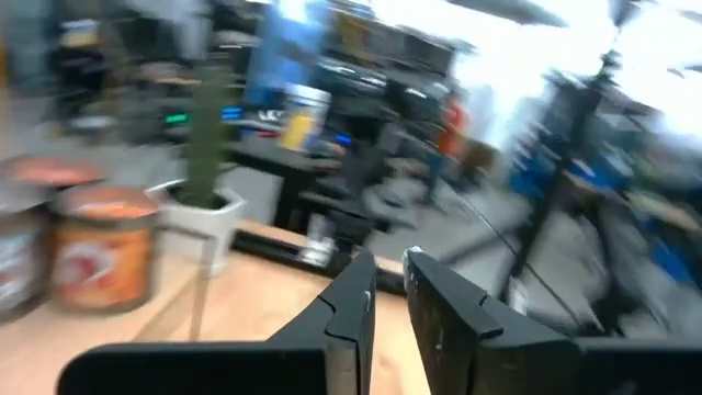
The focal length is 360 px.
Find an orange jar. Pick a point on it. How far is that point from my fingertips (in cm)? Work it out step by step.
Where the fingertips would meet: at (386, 263), depth ≈ 11.0 cm
Orange jar: at (103, 236), depth ≈ 27.0 cm
Ahead = object depth - fingertip depth = 27.0 - 11.0 = 16.0 cm
Right of the fingertips ≈ -20.2 cm
Down from the fingertips ≈ 0.8 cm
Total distance = √(ahead² + right² + down²) = √(16.0² + (-20.2)² + 0.8²) = 25.8 cm
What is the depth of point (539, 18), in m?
3.710
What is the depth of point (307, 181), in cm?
107.4
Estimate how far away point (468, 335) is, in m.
0.061
